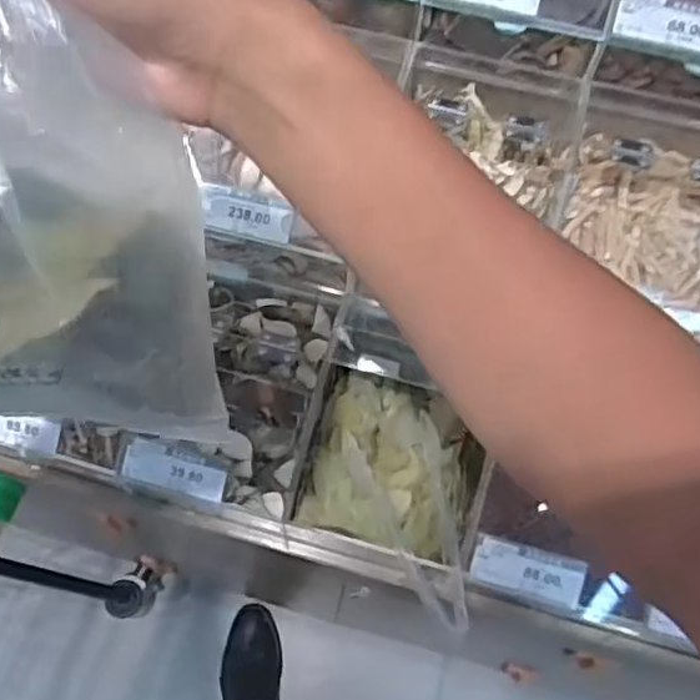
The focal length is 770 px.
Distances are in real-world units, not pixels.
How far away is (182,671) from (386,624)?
376 millimetres

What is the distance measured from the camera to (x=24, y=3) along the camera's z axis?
0.220m

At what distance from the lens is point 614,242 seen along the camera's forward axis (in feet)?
2.372

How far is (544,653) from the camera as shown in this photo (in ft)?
4.317

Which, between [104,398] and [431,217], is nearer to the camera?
[431,217]

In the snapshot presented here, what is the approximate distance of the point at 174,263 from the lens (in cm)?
32.3

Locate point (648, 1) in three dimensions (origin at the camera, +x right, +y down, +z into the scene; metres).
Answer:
(0.250, -0.292, 0.653)

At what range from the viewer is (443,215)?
0.255 m

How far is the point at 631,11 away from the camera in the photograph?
65.3 centimetres

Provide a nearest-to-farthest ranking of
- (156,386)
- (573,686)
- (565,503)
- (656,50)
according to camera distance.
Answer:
(565,503)
(156,386)
(656,50)
(573,686)

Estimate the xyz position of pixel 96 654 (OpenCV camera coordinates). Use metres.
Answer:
(-0.448, 0.538, 1.363)

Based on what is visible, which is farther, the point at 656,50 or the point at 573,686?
the point at 573,686

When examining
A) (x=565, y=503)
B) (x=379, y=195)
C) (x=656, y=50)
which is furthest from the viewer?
(x=656, y=50)

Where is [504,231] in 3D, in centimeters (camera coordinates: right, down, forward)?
(5.1, -3.9, 25.8)

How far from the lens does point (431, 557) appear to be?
72.8 cm

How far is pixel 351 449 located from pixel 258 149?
521mm

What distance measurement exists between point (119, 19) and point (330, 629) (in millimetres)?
1361

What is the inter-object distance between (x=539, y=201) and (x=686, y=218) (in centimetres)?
13.7

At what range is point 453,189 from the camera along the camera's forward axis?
0.834ft

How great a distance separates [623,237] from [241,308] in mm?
369

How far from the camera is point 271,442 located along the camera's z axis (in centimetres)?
74.1

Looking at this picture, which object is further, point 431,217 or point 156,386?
point 156,386

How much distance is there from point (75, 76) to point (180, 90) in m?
0.035
